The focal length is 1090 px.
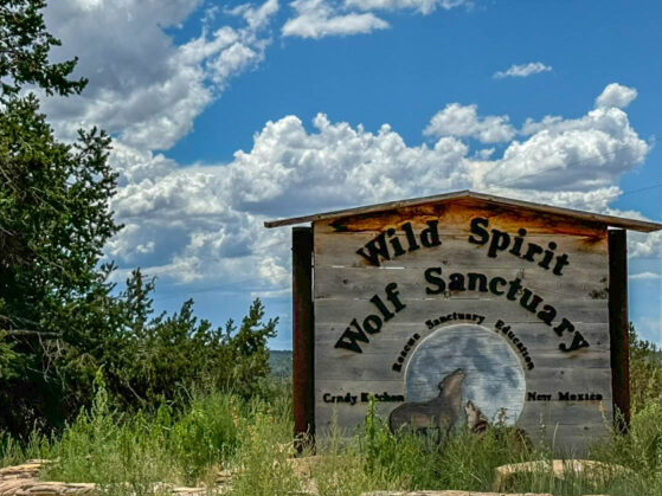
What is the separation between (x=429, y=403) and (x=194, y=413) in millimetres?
1976

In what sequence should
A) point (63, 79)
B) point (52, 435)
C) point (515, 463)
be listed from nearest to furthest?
1. point (515, 463)
2. point (52, 435)
3. point (63, 79)

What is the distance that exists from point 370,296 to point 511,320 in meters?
1.24

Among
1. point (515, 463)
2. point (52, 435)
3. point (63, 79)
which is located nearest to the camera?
point (515, 463)

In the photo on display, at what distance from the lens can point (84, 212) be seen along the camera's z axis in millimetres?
14306

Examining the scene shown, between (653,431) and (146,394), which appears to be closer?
(653,431)

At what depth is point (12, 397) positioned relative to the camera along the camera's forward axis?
1374 cm

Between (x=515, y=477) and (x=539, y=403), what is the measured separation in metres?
1.79

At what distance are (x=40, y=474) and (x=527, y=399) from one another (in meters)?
4.11

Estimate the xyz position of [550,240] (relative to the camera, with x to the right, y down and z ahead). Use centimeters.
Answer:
(192, -6, 962)

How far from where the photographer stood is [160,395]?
13444 millimetres

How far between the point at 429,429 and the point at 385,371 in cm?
60

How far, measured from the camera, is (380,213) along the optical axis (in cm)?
937

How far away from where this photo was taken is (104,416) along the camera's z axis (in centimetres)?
908

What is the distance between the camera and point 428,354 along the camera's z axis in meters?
9.35

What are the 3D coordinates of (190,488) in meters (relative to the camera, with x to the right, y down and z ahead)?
(-0.94, 1.61, 7.31)

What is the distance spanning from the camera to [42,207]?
13.4 metres

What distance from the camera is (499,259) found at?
374 inches

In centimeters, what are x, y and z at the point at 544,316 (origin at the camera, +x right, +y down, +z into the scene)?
(185, 59, 955)

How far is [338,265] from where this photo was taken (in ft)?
30.6

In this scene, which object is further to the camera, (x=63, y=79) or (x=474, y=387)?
(x=63, y=79)

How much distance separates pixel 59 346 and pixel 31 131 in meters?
2.79

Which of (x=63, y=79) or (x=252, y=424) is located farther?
(x=63, y=79)
